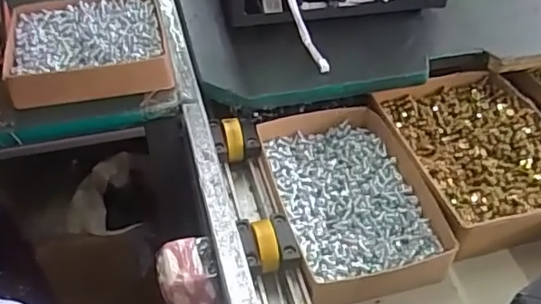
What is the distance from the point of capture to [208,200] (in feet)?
1.653

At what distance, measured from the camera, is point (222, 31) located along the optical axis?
2.252 feet

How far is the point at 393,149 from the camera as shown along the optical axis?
2.048ft

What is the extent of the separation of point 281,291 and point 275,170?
146 mm

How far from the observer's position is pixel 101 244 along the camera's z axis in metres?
0.894

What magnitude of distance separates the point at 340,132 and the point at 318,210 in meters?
0.112

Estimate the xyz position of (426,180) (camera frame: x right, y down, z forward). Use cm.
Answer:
(16.1, 2.9, 59.3)

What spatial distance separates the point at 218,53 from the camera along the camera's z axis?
64.9cm

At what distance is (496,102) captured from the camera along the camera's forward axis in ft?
2.197

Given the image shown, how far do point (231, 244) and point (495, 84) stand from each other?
1.331ft

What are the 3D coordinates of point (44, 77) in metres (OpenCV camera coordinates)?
(-0.227, -0.074, 0.557)

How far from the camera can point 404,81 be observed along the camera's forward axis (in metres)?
0.633

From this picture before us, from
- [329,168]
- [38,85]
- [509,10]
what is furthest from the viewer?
[509,10]

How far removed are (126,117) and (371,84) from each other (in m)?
0.268

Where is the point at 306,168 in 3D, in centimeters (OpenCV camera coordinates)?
(3.9, 1.8, 61.6)

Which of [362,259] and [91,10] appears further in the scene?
[91,10]

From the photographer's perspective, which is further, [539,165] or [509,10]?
[509,10]

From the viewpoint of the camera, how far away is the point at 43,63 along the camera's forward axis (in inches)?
23.42

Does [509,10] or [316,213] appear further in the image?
[509,10]

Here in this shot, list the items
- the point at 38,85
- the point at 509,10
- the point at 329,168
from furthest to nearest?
the point at 509,10, the point at 329,168, the point at 38,85

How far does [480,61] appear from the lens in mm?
682

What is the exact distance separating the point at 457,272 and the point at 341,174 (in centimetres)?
15.0

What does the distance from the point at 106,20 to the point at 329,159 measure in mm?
301
